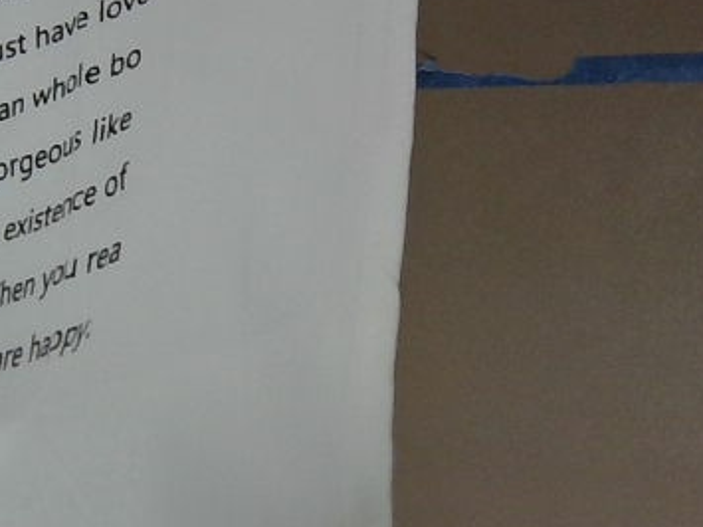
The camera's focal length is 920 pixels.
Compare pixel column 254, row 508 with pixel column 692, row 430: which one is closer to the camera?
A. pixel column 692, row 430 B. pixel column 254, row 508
B. pixel column 254, row 508
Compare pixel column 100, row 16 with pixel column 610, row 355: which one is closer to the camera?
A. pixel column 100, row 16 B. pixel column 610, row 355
A. pixel column 100, row 16
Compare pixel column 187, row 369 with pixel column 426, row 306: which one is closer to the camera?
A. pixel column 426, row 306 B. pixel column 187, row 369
B. pixel column 187, row 369
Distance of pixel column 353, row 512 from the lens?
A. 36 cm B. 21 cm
B. 21 cm
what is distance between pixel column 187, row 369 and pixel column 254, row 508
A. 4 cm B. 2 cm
A. 4 cm
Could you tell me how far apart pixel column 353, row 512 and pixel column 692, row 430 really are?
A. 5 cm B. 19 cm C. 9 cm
B. 19 cm
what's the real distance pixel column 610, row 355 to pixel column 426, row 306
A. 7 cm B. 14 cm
A. 7 cm
